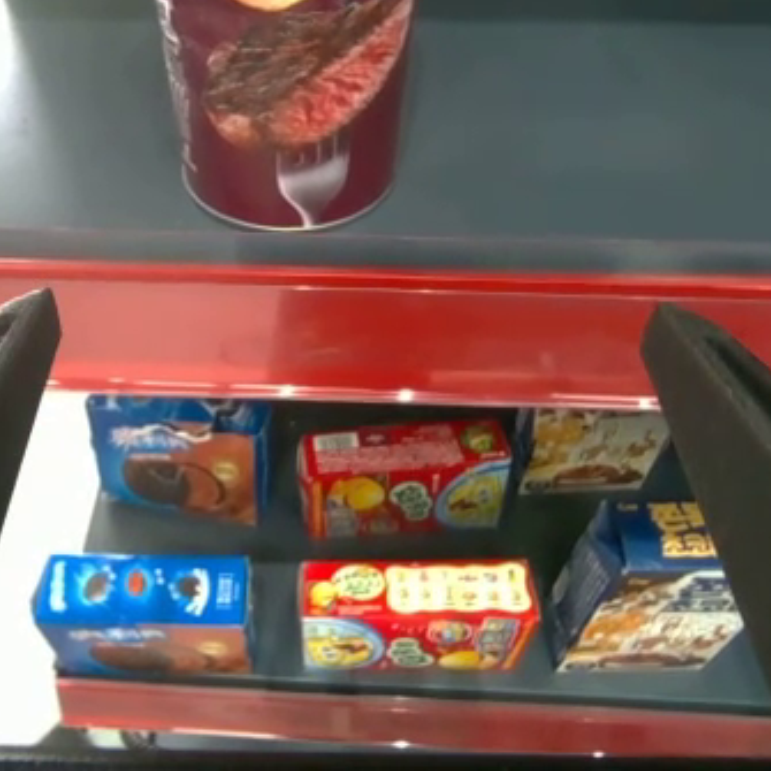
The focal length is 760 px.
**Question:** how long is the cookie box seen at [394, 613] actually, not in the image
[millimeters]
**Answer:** about 132 millimetres

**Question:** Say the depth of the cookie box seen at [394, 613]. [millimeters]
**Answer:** about 423 millimetres

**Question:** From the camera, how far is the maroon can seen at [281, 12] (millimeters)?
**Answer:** about 153 millimetres

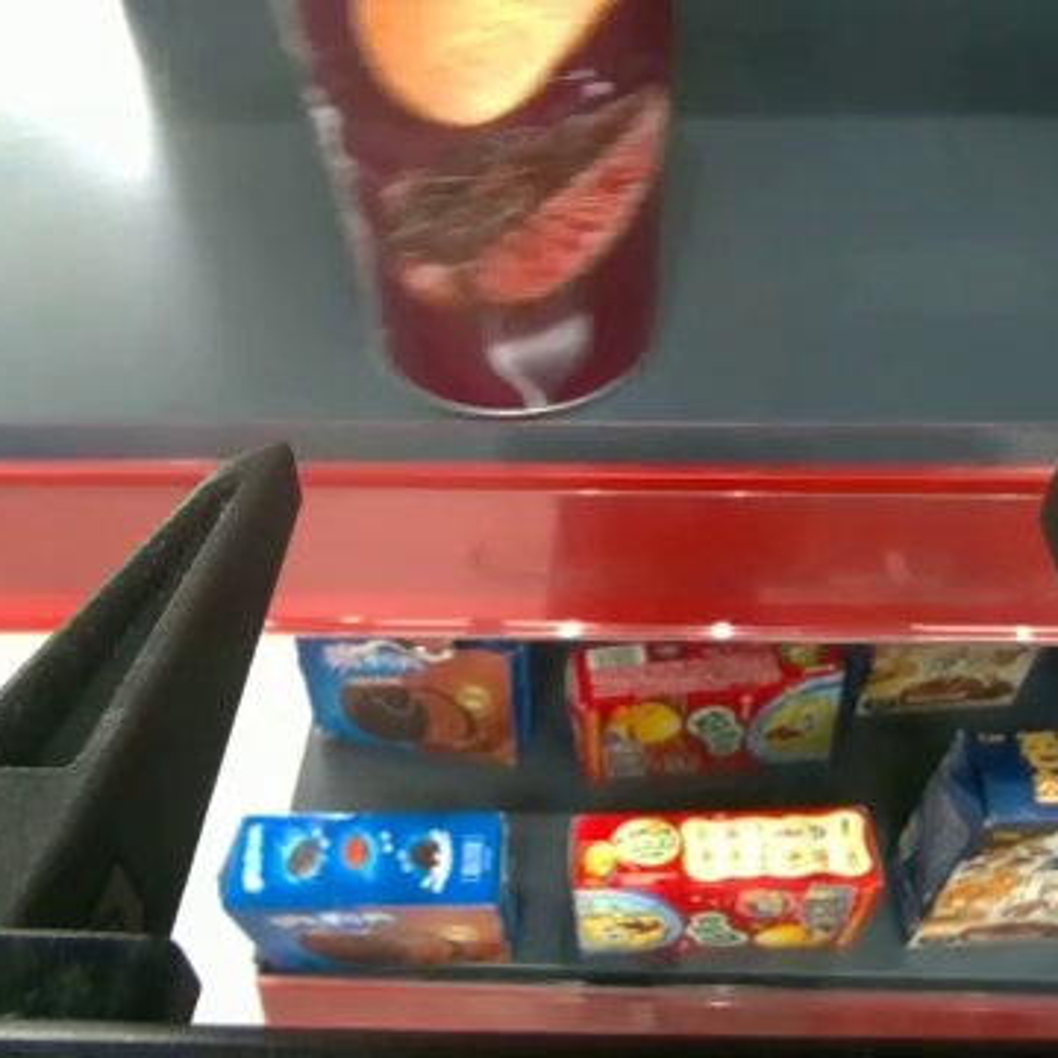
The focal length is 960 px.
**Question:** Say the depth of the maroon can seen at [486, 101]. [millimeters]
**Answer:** about 140 millimetres

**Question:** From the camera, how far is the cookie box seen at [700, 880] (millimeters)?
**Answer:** about 413 millimetres

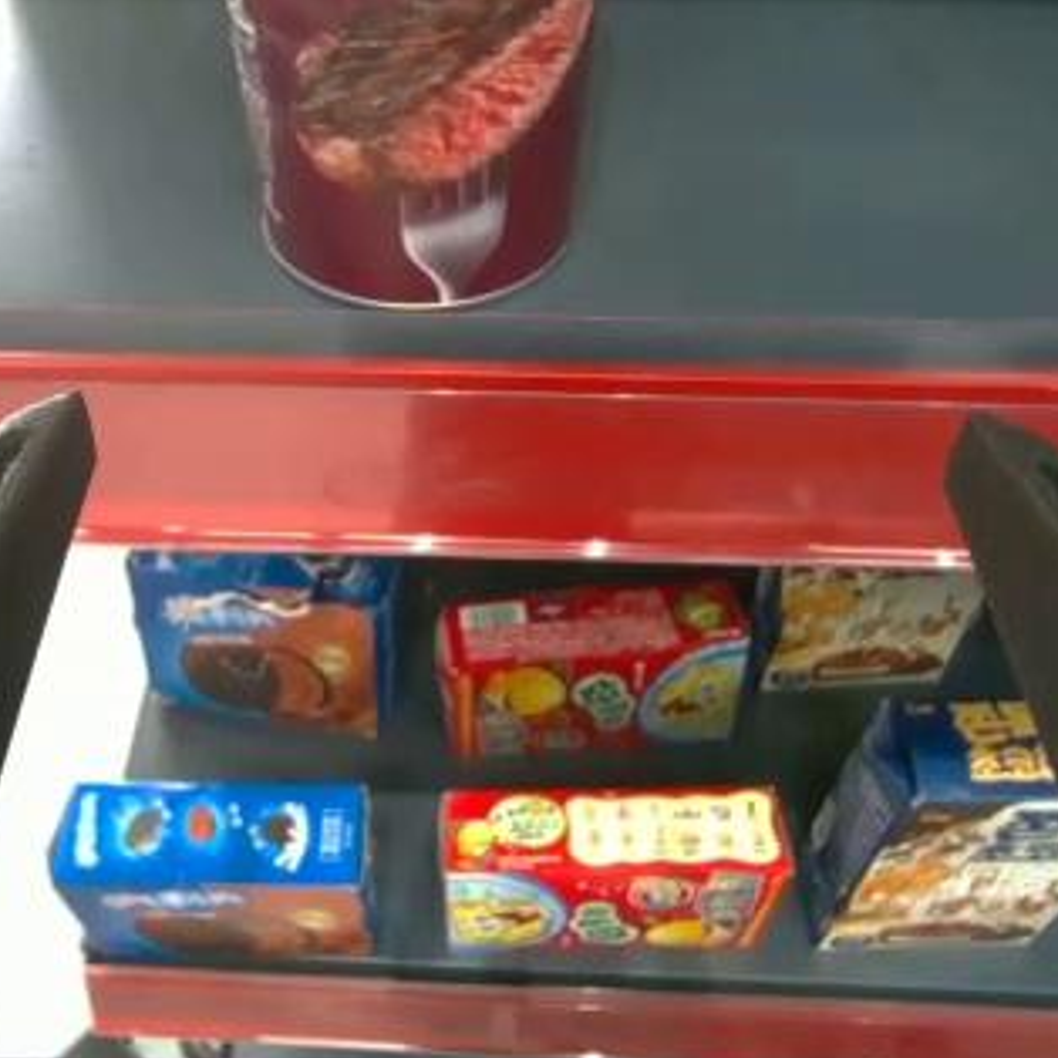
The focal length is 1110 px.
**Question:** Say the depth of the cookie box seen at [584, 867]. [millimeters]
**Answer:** about 423 millimetres

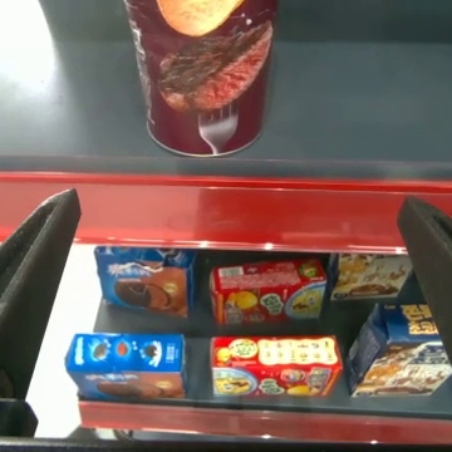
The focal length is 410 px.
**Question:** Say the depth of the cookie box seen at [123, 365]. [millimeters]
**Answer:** about 423 millimetres

